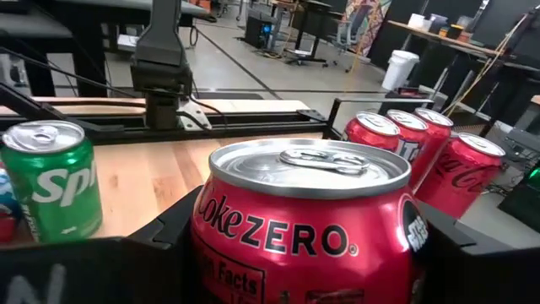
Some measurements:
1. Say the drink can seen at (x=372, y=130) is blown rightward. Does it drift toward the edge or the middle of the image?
The edge
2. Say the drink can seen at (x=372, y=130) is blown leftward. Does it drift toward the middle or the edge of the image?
The middle
